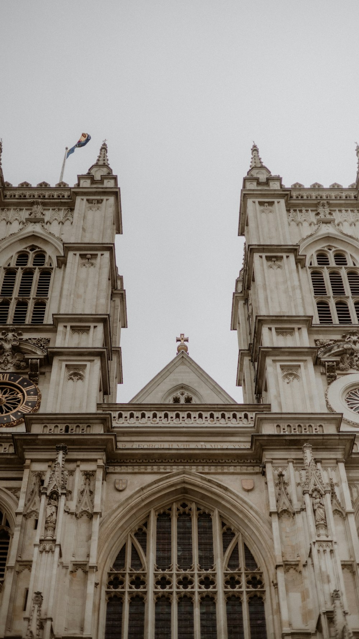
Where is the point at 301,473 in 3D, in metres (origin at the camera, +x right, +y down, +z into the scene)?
(2.81, 3.54, 21.58)

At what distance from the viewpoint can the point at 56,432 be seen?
22.8 m

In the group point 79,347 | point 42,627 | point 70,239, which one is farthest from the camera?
point 70,239

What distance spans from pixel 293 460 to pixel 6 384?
320 inches

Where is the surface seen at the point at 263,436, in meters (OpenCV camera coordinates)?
(1.99, 2.77, 22.31)

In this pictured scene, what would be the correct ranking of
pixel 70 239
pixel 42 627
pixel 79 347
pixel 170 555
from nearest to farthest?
pixel 42 627, pixel 170 555, pixel 79 347, pixel 70 239

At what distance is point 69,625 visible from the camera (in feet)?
62.4

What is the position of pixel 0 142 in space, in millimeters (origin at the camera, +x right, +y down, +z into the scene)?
(-6687, -6606, 35156)

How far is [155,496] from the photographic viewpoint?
2212 centimetres

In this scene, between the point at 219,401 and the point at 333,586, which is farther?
the point at 219,401

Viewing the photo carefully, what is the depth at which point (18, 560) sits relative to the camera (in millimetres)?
20203

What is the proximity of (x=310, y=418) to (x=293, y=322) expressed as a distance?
431cm

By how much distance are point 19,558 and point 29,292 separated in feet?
34.9

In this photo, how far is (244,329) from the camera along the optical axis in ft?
105

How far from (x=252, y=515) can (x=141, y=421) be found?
413 cm

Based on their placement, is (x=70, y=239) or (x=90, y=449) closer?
(x=90, y=449)

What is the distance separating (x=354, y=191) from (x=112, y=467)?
50.3 ft

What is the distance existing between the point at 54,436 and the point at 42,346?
4.59 m

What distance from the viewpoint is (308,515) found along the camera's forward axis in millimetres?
20188

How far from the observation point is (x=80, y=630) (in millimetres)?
18906

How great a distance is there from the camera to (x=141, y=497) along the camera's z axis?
2198 cm

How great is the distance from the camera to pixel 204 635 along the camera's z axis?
19.9 metres

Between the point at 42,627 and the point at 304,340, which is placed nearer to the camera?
the point at 42,627
